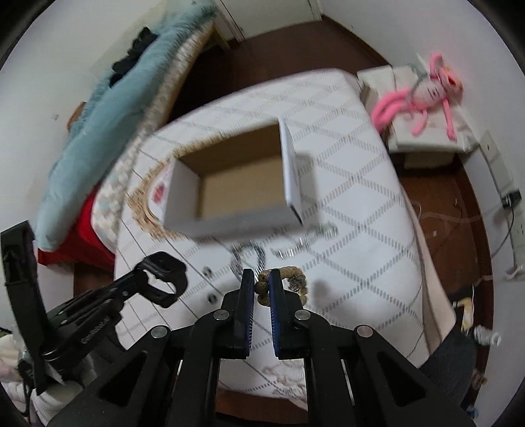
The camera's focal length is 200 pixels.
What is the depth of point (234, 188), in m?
0.314
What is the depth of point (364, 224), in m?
0.227
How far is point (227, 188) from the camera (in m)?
0.319
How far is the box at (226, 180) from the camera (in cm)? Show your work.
Actual size ≈ 13.9 cm
Opposite edges: (220, 140), (236, 235)
Size in the image = √((236 − 220)² + (235 − 140)²) = 96 px
Distance = focal length × actual size / size in the image = 200 × 13.9 / 96 = 29.0 cm
